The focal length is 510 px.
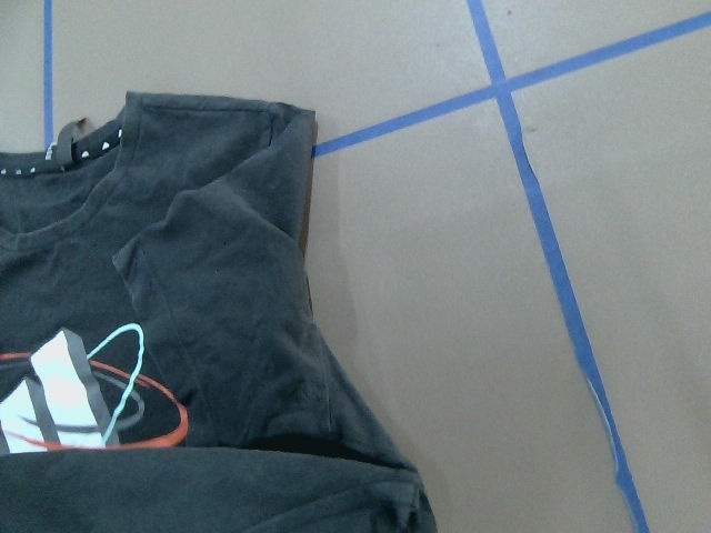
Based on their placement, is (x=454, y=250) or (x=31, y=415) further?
(x=31, y=415)

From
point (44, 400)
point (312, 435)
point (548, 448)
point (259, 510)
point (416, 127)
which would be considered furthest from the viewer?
point (44, 400)

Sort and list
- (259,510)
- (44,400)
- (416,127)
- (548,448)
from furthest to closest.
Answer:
1. (44,400)
2. (416,127)
3. (548,448)
4. (259,510)

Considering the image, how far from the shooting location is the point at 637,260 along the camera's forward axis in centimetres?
30.8

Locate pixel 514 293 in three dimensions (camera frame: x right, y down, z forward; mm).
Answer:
(100, 18, 324)

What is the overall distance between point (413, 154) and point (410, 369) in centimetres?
15.1

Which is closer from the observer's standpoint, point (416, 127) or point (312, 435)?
point (312, 435)

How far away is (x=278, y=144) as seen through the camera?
15.51 inches

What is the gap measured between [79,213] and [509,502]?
0.395 meters

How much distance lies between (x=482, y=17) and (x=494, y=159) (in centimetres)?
11.5

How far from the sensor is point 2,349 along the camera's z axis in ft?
1.391

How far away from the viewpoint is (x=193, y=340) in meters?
0.379

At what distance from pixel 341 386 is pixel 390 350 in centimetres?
4.0

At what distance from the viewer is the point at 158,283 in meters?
0.400

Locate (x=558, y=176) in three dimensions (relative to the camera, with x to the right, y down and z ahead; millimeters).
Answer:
(131, -58, 334)

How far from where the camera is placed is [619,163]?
1.067ft

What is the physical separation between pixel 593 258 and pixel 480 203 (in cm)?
7.8

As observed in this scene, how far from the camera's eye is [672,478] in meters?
0.276

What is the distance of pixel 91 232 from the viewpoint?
1.402 ft

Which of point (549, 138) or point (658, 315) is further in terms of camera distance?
point (549, 138)

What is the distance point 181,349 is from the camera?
14.97 inches

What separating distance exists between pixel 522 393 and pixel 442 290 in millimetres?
80

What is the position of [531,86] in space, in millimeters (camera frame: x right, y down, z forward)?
(121, -124, 355)
